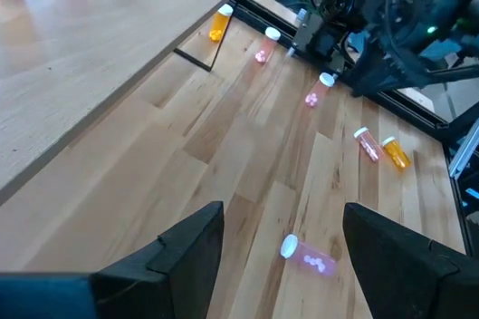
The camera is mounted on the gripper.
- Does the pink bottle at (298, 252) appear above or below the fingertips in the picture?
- below
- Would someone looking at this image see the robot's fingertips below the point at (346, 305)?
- no
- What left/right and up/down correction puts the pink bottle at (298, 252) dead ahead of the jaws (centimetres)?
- 3.2 cm to the right; 16.3 cm down
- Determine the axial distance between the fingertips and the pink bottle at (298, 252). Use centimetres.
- 20.0 cm
